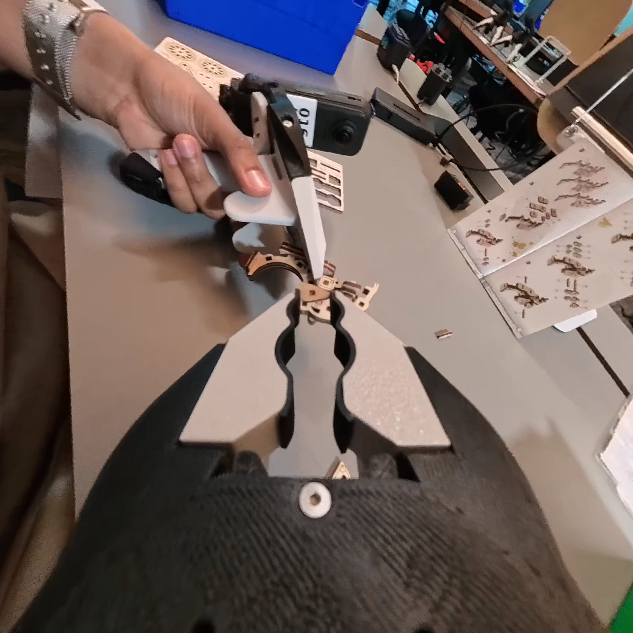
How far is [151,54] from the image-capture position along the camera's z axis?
16.7 centimetres

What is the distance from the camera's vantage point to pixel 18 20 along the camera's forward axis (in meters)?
0.156

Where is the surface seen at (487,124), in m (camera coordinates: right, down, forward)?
(1.086, -1.220, 1.685)

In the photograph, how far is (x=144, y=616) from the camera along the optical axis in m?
0.038

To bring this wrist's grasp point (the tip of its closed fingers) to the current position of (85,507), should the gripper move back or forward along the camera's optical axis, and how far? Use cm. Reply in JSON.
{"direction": "back", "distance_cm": 10.1}

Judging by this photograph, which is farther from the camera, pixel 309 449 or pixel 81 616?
pixel 309 449

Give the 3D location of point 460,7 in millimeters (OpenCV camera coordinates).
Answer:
(913, -1958, 1684)

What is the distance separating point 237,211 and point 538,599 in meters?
0.187

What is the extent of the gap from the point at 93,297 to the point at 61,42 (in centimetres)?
15.2

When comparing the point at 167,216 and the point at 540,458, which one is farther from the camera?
the point at 540,458

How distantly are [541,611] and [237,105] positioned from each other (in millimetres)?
293

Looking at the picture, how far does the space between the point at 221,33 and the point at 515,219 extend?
48.4 centimetres

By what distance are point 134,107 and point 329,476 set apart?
0.276 meters

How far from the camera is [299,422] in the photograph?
185 millimetres

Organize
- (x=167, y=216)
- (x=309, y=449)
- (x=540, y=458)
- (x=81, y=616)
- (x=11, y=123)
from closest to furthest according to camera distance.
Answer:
(x=81, y=616) < (x=309, y=449) < (x=167, y=216) < (x=540, y=458) < (x=11, y=123)

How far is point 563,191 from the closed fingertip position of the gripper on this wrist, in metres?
0.354

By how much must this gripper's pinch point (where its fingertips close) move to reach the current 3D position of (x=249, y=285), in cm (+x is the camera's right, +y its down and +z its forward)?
(-5.5, -1.2, 6.6)

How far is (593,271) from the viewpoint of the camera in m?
0.291

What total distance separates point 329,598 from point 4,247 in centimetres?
22.6

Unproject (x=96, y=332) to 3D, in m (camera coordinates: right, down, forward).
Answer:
(-0.135, 0.010, 0.163)

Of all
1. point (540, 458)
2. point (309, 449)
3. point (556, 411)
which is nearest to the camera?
point (309, 449)

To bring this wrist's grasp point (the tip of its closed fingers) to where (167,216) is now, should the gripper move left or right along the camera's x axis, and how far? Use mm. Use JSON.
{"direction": "left", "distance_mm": 123}

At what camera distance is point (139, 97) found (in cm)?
17.2

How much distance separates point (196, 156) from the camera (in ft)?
0.570

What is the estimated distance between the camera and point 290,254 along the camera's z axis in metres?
0.182

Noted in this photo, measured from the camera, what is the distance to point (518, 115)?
1.440 m

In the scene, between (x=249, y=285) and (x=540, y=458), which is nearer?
(x=249, y=285)
